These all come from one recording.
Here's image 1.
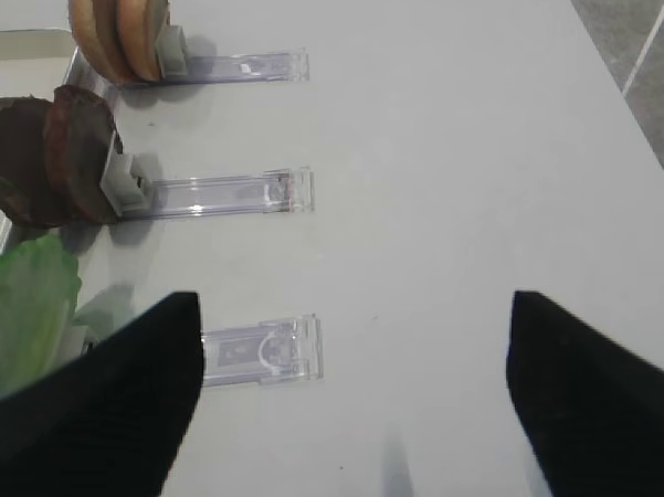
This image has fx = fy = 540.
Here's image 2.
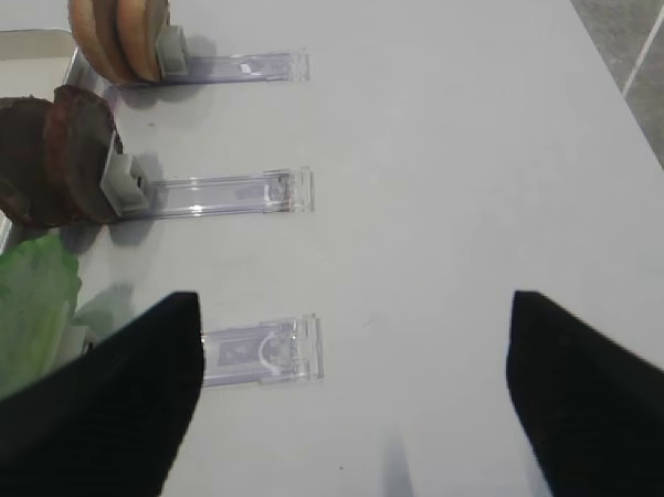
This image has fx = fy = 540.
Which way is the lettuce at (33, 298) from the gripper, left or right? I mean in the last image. left
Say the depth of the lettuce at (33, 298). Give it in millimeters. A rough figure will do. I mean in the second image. 275 mm
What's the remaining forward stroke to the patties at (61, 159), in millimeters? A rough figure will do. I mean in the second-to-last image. 205 mm
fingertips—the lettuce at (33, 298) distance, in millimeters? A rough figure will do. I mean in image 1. 223 mm
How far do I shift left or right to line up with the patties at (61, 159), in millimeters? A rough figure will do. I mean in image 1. left 171 mm
